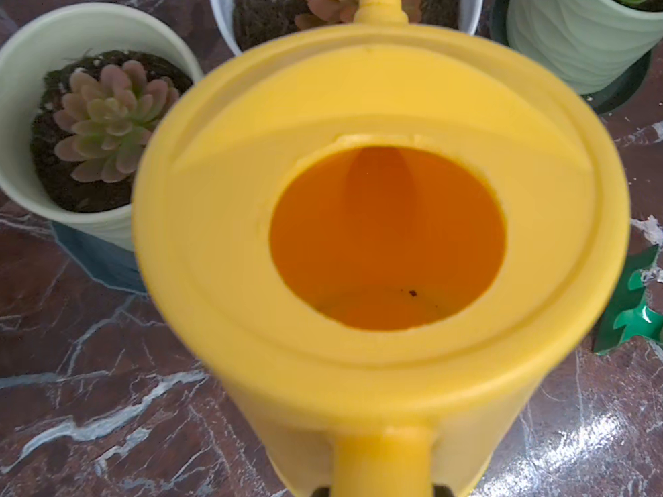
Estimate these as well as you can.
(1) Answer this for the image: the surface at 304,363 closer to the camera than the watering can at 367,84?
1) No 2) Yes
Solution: 2) Yes
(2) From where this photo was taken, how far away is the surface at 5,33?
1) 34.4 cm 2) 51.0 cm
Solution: 1) 34.4 cm
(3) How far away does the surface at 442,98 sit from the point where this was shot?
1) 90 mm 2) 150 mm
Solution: 1) 90 mm
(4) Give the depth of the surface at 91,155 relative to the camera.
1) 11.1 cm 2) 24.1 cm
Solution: 2) 24.1 cm
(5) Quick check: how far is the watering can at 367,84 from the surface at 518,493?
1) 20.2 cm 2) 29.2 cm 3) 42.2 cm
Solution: 2) 29.2 cm
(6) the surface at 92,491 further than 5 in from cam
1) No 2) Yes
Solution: 2) Yes
